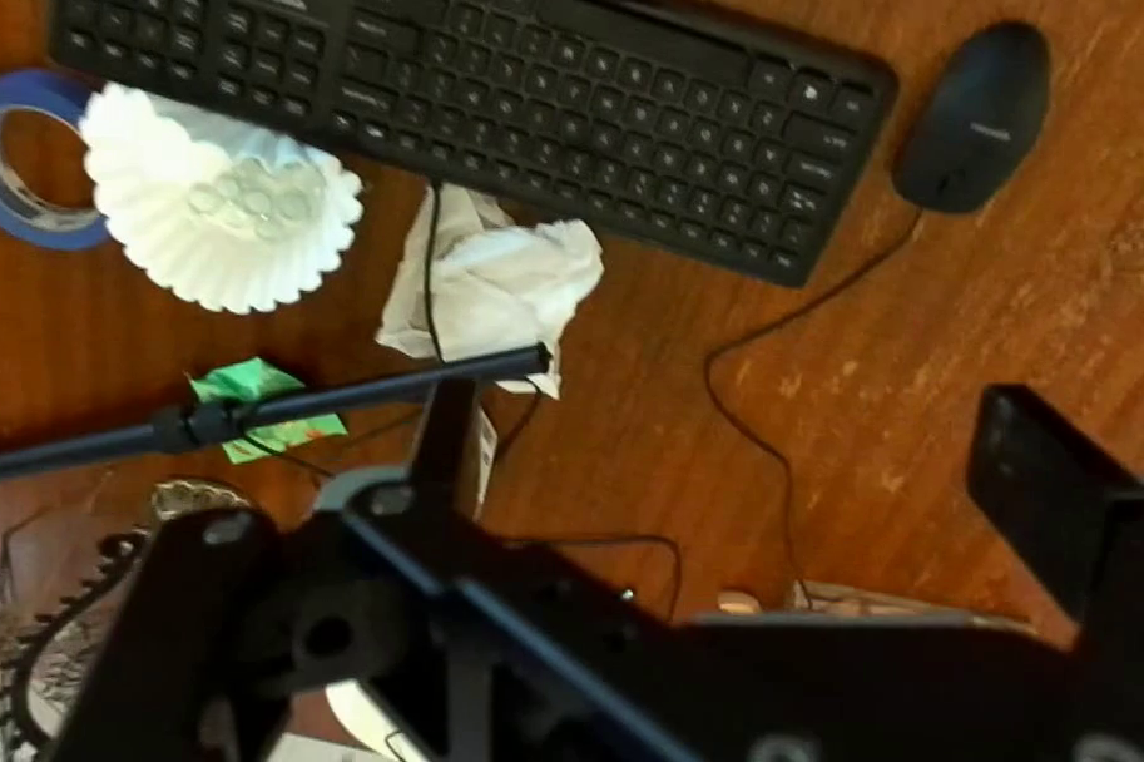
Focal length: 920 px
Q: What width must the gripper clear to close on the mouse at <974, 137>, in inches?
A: ~2.4 in.
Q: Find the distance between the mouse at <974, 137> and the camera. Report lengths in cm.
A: ~48.0 cm.
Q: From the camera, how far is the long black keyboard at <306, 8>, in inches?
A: ~19.2 in.
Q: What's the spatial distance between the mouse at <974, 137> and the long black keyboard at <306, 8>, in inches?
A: ~14.1 in.
